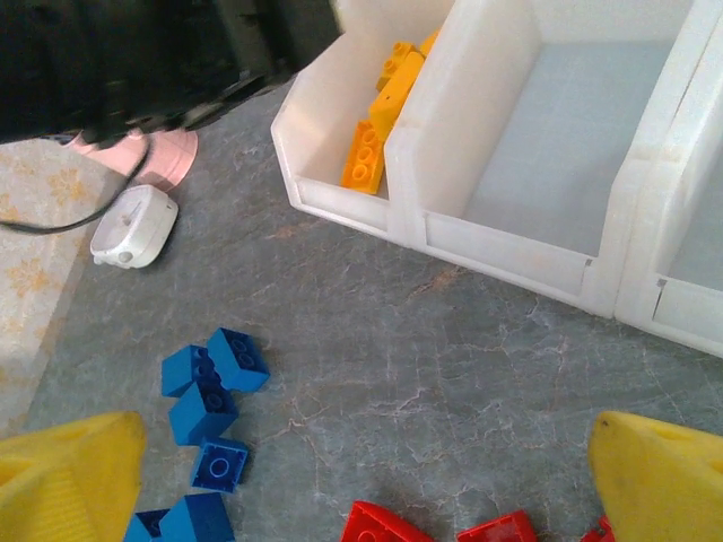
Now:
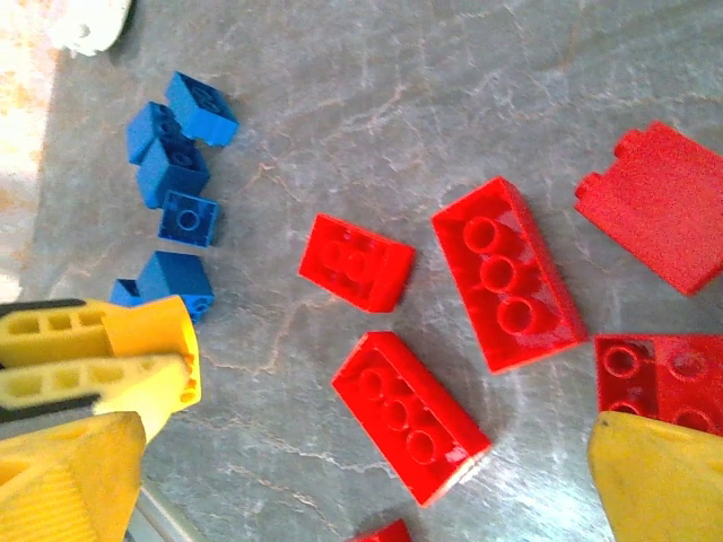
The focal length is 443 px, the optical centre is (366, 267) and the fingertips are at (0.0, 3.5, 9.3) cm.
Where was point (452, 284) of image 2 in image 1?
out of view
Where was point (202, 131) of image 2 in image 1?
[239, 385]
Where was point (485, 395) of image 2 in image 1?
out of view
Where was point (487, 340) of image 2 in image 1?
out of view
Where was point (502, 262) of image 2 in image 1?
out of view
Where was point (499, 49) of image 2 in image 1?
[500, 382]
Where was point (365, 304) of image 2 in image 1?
out of view
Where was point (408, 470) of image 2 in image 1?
out of view
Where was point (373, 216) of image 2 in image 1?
[398, 498]
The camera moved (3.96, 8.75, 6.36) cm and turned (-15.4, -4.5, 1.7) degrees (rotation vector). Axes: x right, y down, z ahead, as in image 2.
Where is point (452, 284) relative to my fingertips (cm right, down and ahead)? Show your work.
Same point in image 1: out of view, so can't triangulate
Estimated depth ≈ 19.0 cm
Right of the camera = (x - centre x) × depth / focal length = (452 - 366) × 19.0 / 443 = 3.7 cm
Down from the camera = (y - centre y) × depth / focal length = (284 - 267) × 19.0 / 443 = 0.7 cm
From the fingertips = (right, down, depth) - fingertips = (3.7, 0.7, 19.0) - (0.0, 3.5, 9.3) = (3.7, -2.8, 9.7) cm
Between the fingers? no
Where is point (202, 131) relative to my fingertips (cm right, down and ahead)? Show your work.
Same point in image 1: (239, 385)
Lens distortion: small
With the camera's turn undone = (239, 385) rotated by (15.4, 4.5, -1.7) degrees = (281, 265)
Shift in y = 265 - 131 = 134 px
Pixels from centre = 265 - 267 = -2 px
Depth = (focal length × move down - pixels from centre × move ahead) / shift = (443 × 8.75 - (-2) × 6.36) / 134 = (3876.25 - (-12.72)) / 134 = 3888.97 / 134 = 29.0 cm
Right of the camera = (x - centre x) × depth / focal length = (202 - 366) × 29.0 / 443 = -10.7 cm
Down from the camera = (y - centre y) × depth / focal length = (131 - 267) × 29.0 / 443 = -8.9 cm
From the fingertips = (right, down, depth) - fingertips = (-10.7, -8.9, 29.0) - (0.0, 3.5, 9.3) = (-10.7, -12.4, 19.7) cm
Between the fingers? no
